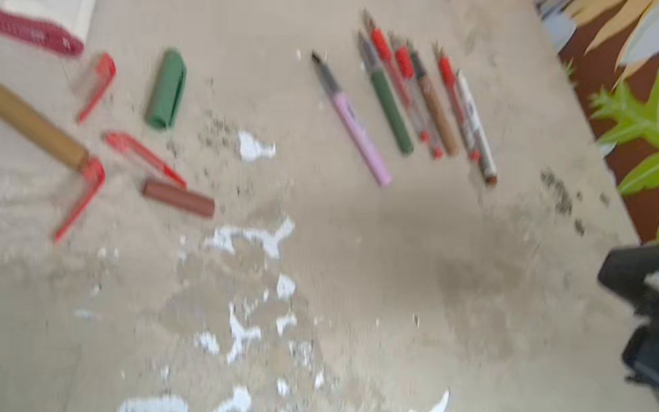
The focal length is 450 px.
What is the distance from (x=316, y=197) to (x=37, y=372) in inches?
8.08

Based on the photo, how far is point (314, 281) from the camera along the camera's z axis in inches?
11.80

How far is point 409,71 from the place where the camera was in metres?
0.463

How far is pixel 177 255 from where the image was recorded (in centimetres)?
25.3

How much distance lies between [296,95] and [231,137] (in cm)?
7.9

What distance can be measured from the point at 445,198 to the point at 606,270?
0.779 feet

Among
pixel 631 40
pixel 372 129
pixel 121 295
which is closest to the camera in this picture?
pixel 121 295

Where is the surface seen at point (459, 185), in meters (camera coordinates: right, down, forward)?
(0.120, -0.015, 0.443)

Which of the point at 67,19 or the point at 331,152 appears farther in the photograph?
the point at 331,152

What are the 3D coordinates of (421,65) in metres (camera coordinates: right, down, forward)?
(0.088, -0.128, 0.478)

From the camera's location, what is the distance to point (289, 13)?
1.341 ft

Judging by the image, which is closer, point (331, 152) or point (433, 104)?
point (331, 152)

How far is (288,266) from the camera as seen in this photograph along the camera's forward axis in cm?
29.4

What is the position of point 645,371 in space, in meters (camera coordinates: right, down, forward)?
(0.098, 0.049, 0.146)

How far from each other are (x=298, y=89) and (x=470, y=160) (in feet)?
0.652

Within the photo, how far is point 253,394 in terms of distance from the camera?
0.243m

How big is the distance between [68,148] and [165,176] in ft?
0.186

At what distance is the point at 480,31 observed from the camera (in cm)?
61.4

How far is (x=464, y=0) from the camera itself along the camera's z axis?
0.628m

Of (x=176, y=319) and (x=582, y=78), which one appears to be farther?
(x=582, y=78)

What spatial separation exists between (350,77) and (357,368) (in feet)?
0.799

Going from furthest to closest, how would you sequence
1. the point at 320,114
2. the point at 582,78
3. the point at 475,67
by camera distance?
1. the point at 582,78
2. the point at 475,67
3. the point at 320,114

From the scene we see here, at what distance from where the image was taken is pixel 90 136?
0.255m
